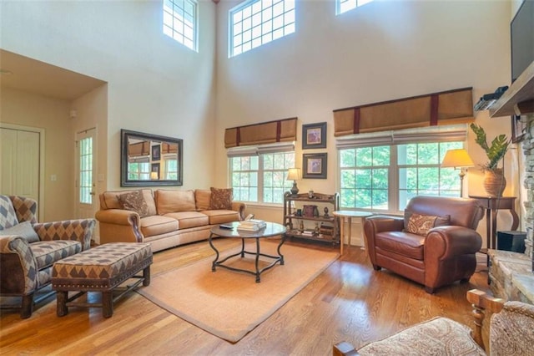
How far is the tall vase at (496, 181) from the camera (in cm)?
286.3
